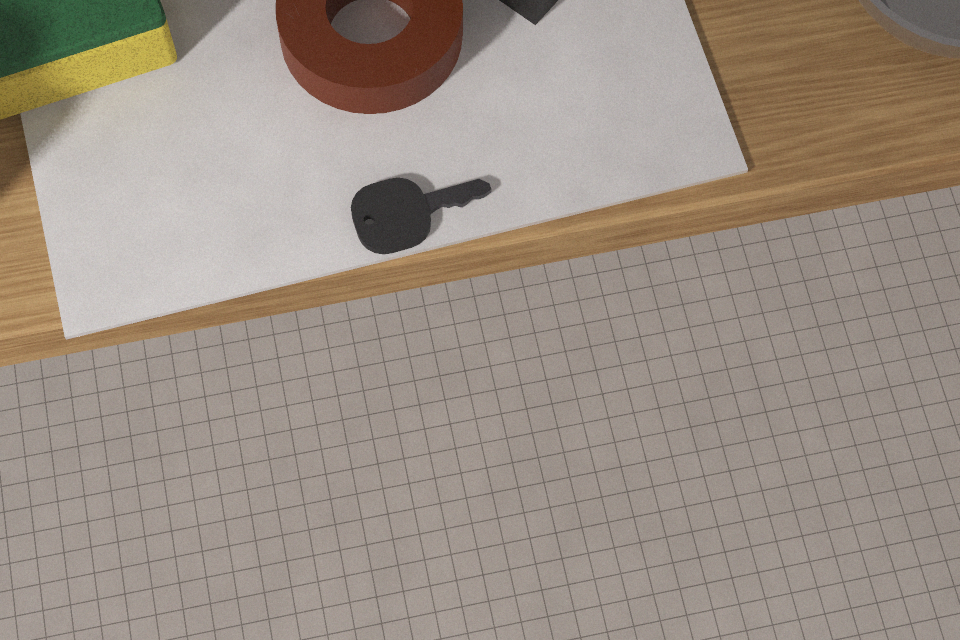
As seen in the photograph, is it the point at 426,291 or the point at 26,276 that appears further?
the point at 426,291

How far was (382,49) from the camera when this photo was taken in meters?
0.60

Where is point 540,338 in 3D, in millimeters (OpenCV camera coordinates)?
(51, 16, 1401)

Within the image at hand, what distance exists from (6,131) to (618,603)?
816mm

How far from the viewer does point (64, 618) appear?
1305mm

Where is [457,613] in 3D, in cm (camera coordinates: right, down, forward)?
(-1.8, 23.1, 131.2)

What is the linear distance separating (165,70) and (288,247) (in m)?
0.09

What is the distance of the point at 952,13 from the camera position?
24.85 inches

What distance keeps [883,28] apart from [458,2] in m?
0.16

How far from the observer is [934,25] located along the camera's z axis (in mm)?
629

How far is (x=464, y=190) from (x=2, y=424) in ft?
2.85

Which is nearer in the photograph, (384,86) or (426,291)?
(384,86)

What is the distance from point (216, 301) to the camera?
585mm

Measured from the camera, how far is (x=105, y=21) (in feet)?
1.93

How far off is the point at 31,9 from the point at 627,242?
231 mm

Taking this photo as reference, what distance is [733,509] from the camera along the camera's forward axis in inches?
53.04

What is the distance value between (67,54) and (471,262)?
161 mm

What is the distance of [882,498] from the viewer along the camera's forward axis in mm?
1353

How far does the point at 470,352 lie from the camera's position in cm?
139.5

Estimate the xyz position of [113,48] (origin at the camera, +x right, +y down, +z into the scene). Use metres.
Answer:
(-0.131, -0.097, 0.594)
